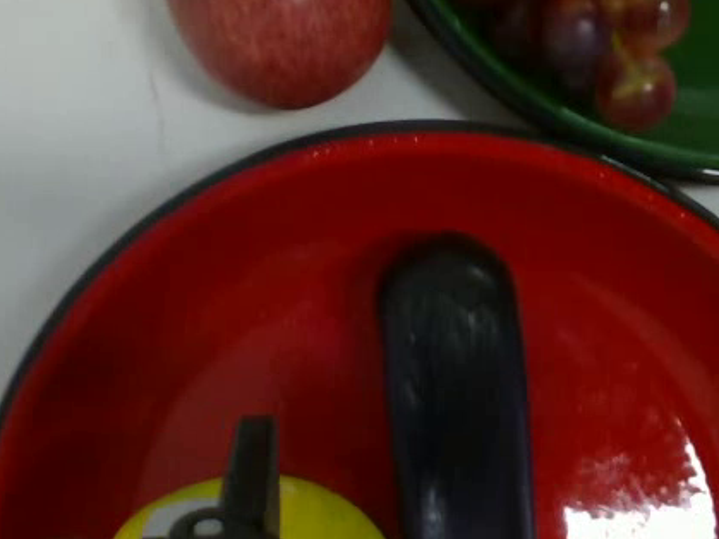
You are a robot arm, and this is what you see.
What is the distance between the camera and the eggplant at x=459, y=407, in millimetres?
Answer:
259 millimetres
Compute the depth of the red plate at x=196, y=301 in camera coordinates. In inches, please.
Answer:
11.5 inches
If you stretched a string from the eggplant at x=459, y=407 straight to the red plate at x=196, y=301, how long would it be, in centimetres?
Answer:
8.3 centimetres
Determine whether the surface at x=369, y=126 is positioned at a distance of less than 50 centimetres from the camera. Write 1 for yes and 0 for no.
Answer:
1
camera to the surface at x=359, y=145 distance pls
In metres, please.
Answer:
0.272 metres
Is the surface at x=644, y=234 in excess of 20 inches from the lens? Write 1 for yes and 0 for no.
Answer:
0
